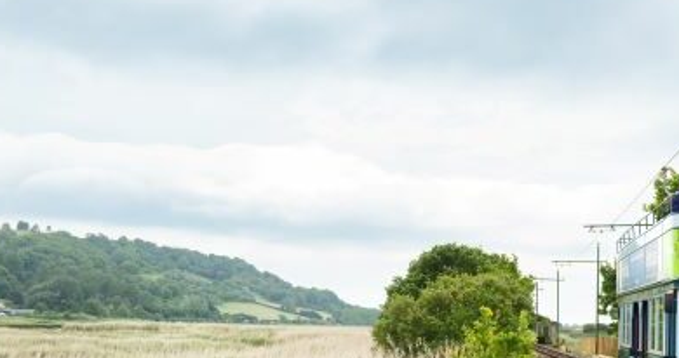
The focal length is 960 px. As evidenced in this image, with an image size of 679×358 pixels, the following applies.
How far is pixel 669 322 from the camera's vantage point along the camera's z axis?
539 inches

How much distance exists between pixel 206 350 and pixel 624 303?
24803 mm

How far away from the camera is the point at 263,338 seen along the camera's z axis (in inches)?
2440

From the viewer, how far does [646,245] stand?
1615 cm

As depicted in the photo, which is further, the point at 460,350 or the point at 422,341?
the point at 422,341

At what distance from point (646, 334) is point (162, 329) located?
62.9 m

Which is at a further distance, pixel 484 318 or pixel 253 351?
pixel 253 351

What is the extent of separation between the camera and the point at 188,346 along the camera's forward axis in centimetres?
4767

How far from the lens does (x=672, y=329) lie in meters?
13.6

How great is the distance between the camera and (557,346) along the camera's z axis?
226 ft

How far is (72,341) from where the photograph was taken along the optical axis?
164 feet

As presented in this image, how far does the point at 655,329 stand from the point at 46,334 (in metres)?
49.6

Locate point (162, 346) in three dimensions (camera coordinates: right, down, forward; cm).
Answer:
(-856, 815, 4663)

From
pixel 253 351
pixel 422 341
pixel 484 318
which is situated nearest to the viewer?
pixel 484 318

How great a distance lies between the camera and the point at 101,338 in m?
55.2

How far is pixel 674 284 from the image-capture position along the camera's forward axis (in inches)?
531

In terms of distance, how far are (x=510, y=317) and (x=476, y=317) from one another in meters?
1.94

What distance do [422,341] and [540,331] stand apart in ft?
142

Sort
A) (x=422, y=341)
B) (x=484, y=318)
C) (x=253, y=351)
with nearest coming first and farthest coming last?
(x=484, y=318)
(x=422, y=341)
(x=253, y=351)

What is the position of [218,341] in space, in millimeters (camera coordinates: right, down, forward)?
(-7006, 9443, 55656)

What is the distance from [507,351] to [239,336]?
164 feet

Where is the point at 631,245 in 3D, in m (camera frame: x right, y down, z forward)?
(5.68, 1.30, 18.48)
